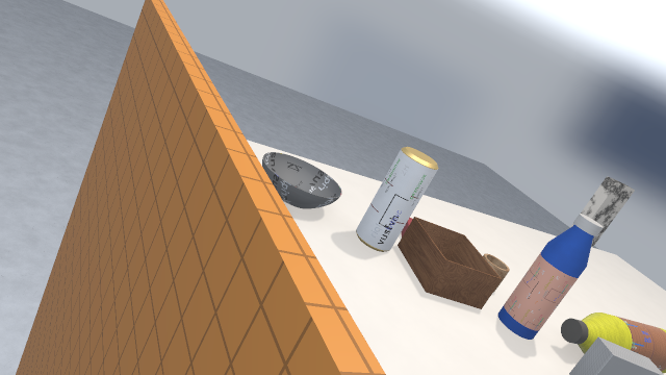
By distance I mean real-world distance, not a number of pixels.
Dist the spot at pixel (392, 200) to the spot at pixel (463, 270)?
120 mm

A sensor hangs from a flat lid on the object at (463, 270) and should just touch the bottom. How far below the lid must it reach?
47 mm

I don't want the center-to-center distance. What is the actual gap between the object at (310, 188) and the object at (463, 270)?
104 mm

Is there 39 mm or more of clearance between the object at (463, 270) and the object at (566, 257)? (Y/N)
N

